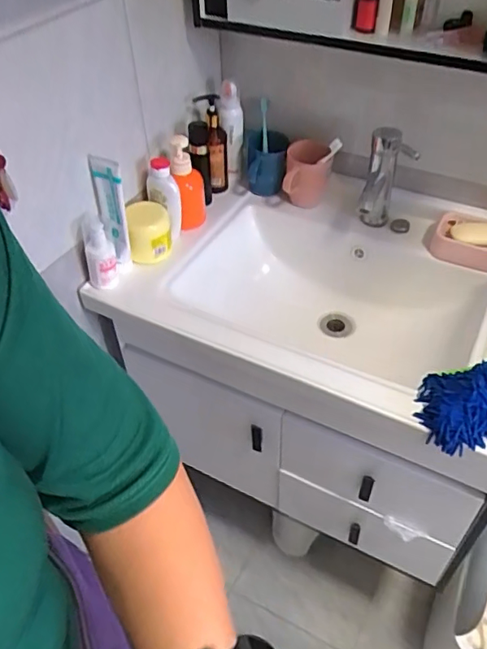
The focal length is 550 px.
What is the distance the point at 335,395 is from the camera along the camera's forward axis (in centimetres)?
73.8

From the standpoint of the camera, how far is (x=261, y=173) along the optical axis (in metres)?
1.075

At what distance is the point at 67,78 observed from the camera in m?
0.741

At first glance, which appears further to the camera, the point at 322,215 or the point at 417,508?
the point at 322,215

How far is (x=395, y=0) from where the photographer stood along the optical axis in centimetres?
93.5

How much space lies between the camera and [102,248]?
85.5cm

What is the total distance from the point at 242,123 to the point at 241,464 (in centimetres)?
68.1

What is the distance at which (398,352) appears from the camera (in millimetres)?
1000

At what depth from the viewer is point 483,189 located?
3.109 ft

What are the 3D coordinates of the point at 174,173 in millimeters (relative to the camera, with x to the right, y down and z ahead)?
(-122, -268, 969)

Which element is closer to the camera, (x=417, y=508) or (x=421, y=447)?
(x=421, y=447)

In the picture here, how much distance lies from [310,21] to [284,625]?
120.4 cm

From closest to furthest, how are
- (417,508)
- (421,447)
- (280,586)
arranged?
(421,447)
(417,508)
(280,586)

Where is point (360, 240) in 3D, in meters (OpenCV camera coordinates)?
(0.221, -0.158, 1.029)

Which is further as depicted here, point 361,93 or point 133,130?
point 361,93

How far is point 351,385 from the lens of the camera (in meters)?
0.744

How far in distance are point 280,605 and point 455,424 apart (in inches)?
31.21

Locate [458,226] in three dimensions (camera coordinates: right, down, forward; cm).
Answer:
(36.9, -16.9, 93.1)

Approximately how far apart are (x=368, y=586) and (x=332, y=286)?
73.9 centimetres

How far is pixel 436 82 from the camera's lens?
80.7cm

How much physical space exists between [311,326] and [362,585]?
0.681 m

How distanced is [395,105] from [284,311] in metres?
0.421

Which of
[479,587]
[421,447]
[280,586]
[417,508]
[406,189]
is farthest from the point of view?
[280,586]
